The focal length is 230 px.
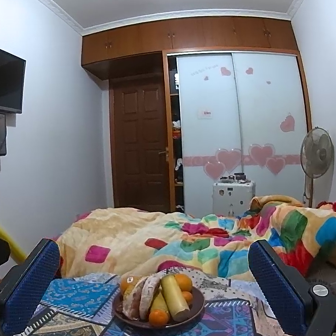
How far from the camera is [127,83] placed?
9.743 feet

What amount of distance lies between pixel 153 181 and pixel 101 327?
2608mm

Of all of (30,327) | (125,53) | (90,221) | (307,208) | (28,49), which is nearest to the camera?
(30,327)

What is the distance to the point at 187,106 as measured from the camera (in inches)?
89.87

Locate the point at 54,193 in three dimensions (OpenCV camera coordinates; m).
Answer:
(-1.029, 0.225, 1.880)

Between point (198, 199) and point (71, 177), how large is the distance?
1.330 metres

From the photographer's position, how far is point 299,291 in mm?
69

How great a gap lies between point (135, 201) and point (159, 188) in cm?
37.9

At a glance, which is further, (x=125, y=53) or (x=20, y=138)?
(x=125, y=53)

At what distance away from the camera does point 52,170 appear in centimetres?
186.5

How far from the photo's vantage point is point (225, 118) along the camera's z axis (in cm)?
221.3

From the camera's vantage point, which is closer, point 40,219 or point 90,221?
point 90,221

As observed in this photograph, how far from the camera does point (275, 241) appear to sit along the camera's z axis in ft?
2.513

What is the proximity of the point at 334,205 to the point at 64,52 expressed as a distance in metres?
2.762

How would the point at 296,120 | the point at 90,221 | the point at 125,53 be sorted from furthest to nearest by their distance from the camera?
the point at 125,53 → the point at 296,120 → the point at 90,221

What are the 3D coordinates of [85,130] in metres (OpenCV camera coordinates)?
(-0.972, -0.446, 2.517)

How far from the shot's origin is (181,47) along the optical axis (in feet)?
7.215

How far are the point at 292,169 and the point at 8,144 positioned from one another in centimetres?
253.7

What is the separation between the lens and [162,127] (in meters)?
2.908

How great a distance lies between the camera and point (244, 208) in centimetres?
181.9

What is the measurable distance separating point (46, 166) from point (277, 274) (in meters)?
2.024

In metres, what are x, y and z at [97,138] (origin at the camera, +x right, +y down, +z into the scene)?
(-0.915, -0.390, 2.831)
